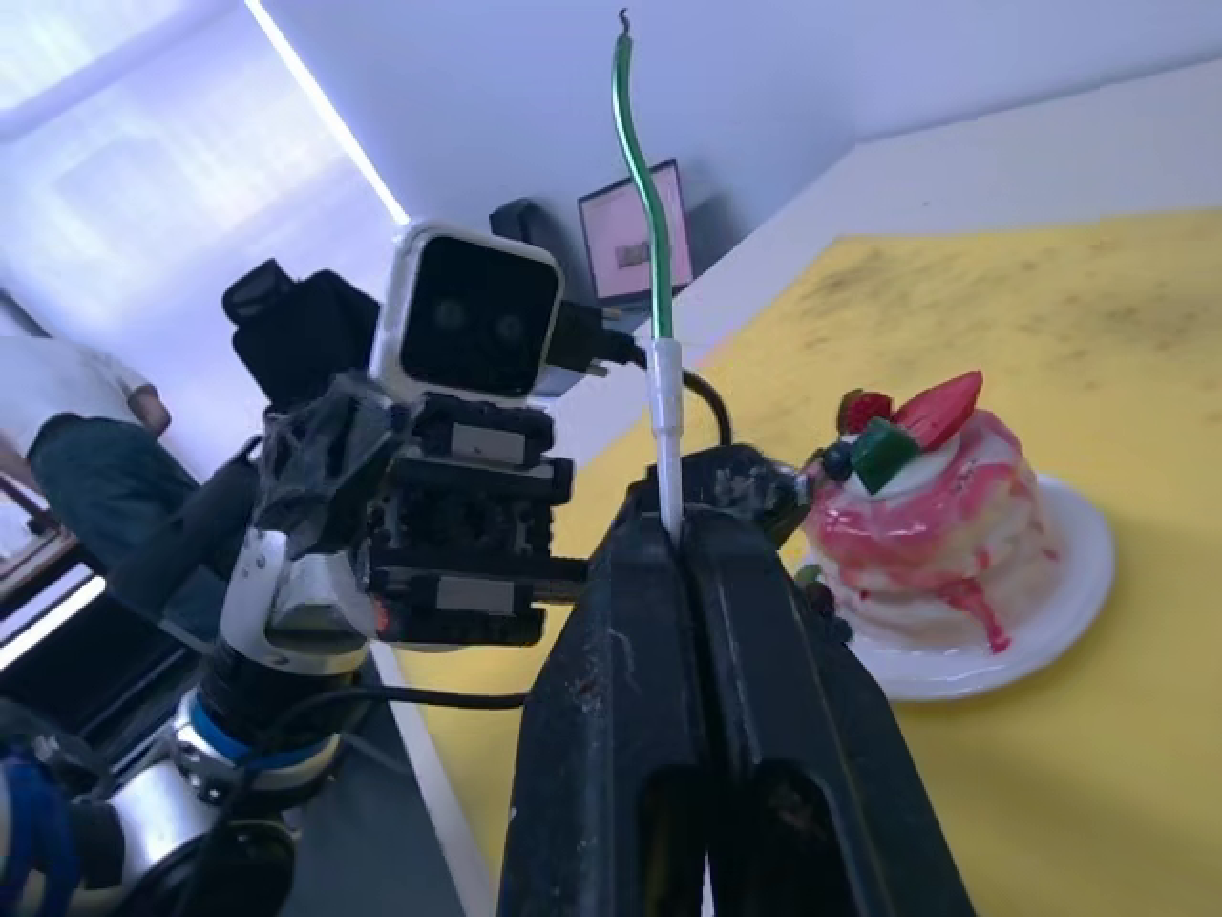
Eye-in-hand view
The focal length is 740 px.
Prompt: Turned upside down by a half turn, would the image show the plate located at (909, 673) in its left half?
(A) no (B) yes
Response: (B)

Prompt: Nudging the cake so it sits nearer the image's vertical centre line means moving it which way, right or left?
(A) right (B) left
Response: (B)

